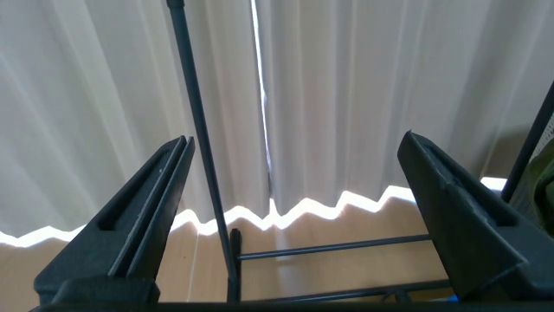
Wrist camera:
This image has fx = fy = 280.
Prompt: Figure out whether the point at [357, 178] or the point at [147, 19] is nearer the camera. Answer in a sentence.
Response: The point at [147, 19] is closer to the camera.

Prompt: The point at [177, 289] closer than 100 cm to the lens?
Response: yes

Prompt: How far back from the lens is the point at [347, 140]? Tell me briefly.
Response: Approximately 90.8 cm.

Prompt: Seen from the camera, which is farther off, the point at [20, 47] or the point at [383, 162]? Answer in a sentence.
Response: That's the point at [383, 162].

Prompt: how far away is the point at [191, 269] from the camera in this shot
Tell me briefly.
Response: 90.7 cm from the camera.

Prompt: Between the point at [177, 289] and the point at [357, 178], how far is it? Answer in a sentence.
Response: That's roughly 69.2 cm.

